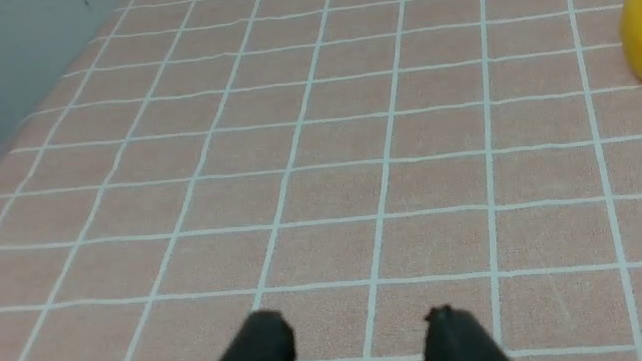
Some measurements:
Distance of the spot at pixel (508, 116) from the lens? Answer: Around 389 mm.
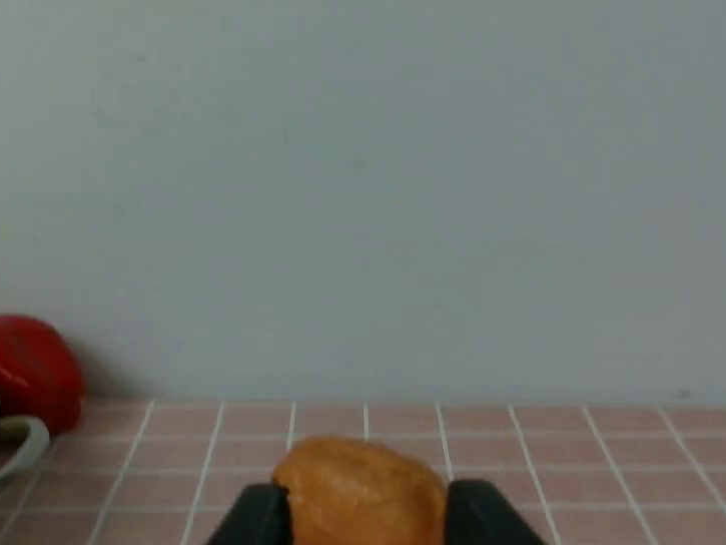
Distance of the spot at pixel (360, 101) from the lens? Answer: Around 555 mm.
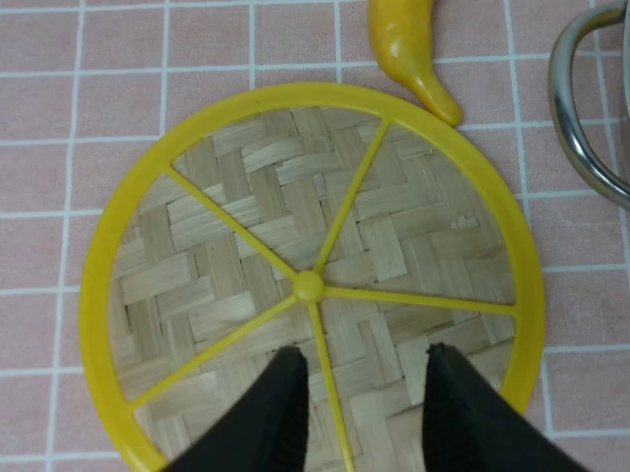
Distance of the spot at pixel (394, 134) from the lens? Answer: Around 295 mm.
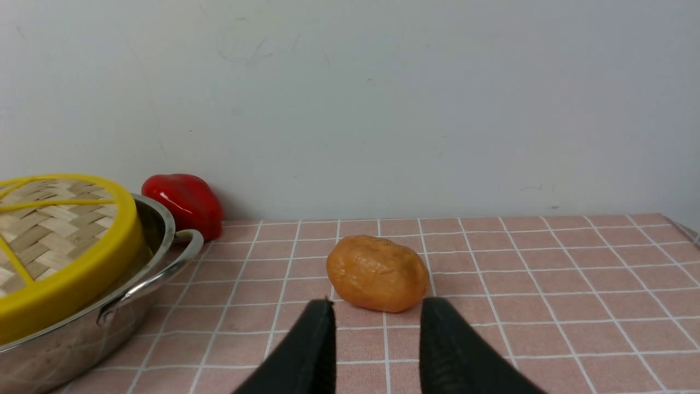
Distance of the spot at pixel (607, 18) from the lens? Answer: Around 505 mm.
